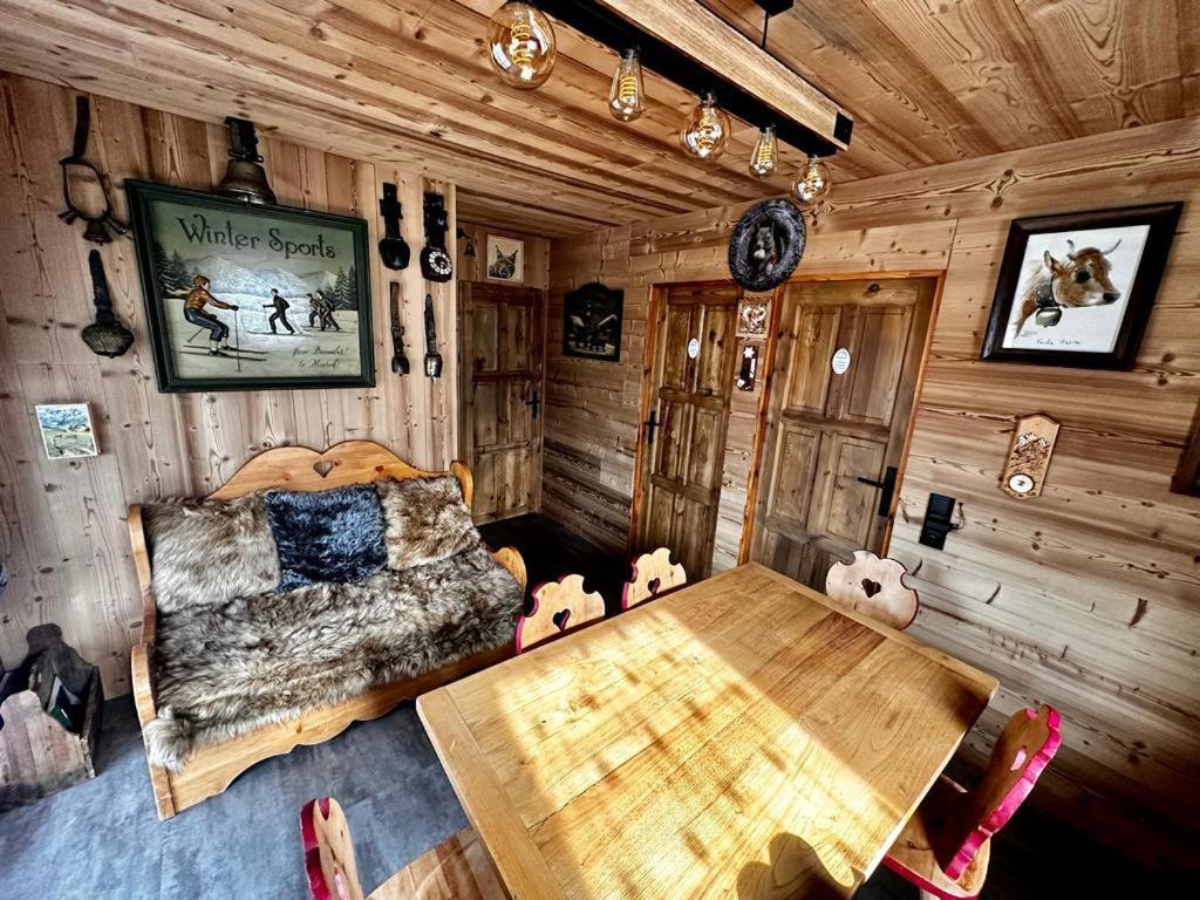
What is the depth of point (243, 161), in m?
1.945
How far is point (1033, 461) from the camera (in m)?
1.758
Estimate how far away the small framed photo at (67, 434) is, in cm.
186.3
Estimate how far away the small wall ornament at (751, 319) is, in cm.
262.1
